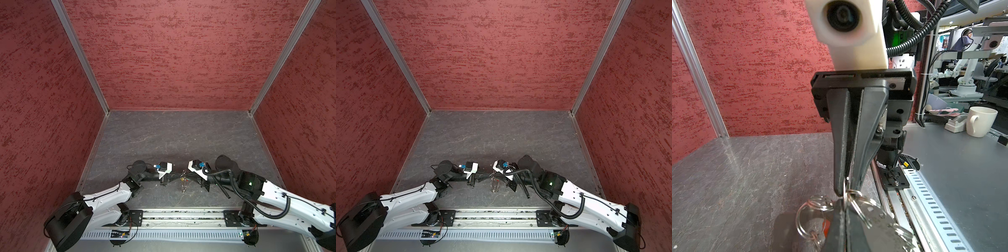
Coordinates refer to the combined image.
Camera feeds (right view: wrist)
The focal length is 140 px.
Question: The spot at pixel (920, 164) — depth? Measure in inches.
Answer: About 17.6 in.

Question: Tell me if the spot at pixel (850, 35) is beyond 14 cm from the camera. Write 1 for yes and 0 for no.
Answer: 0

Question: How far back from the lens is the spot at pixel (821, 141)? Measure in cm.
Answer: Roughly 62.4 cm.

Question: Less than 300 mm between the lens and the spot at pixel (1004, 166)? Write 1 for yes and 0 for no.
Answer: 0

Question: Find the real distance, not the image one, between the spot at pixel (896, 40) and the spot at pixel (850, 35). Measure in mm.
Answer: Approximately 152 mm.

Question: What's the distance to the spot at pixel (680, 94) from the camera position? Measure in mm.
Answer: It's 594 mm away.

